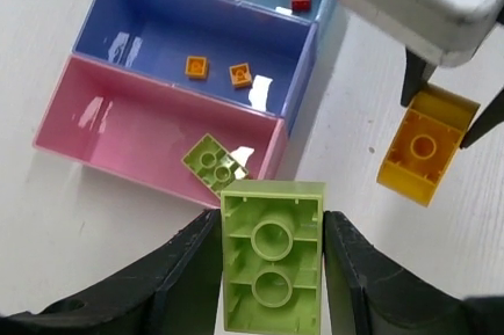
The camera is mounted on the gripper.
How much jaw opening does the yellow-orange plastic brick at column 437, row 121 require (centimetres)?
My estimate is 3 centimeters.
Can you estimate how long the yellow-orange plastic brick at column 437, row 121 is (centimetres)?
That's around 6 centimeters.
Q: distance between the green brick at column 271, row 217 and the yellow-orange plastic brick at column 437, row 121 (centimetres)?
The distance is about 13 centimeters.
